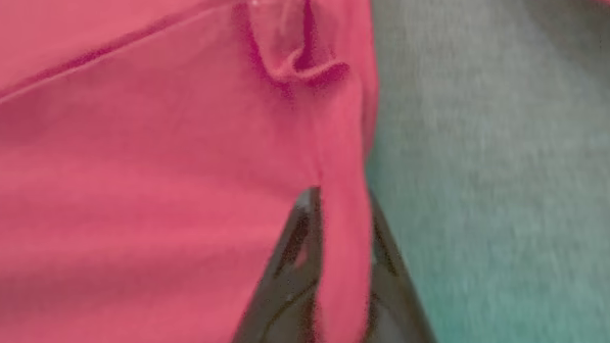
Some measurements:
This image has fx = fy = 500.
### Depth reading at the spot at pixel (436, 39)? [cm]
13.6 cm

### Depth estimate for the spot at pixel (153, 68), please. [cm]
12.8 cm

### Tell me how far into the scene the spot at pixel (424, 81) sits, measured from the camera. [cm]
13.0 cm

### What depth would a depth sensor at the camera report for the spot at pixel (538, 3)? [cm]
13.9 cm

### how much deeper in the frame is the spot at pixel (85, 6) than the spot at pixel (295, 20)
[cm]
2.8 cm

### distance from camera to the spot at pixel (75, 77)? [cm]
12.9 cm

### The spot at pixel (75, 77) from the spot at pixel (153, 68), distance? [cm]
2.0 cm

